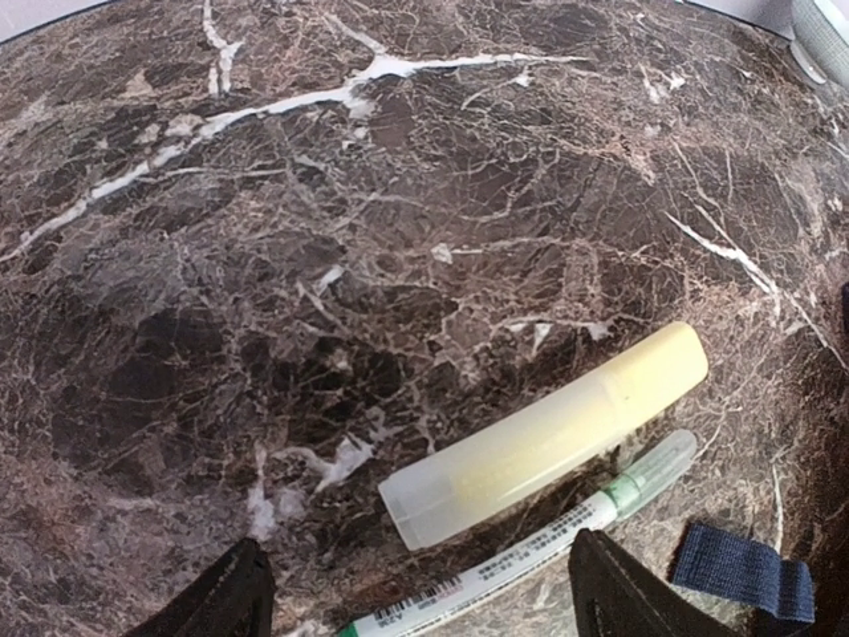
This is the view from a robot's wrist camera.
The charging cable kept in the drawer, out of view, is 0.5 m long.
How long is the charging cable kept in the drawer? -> The charging cable is 0.5 m long.
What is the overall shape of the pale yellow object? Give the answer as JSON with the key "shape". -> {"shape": "long rounded tube"}
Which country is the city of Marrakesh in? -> Morocco
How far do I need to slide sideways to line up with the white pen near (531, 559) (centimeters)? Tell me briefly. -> For the white pen near (531, 559): 3.2 centimeters right.
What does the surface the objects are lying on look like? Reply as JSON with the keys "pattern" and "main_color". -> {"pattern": "marble with pale veins", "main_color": "dark brown"}
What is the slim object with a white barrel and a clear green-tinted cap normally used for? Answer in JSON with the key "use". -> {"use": "writing"}
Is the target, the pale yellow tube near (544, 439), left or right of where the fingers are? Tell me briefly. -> Right, that's it.
